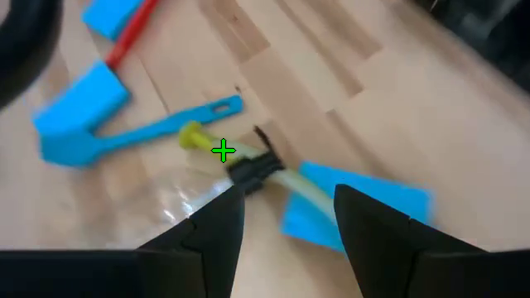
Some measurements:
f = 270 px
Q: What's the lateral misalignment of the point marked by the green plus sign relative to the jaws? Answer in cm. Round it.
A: Left 5 cm
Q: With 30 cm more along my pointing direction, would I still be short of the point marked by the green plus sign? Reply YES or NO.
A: NO
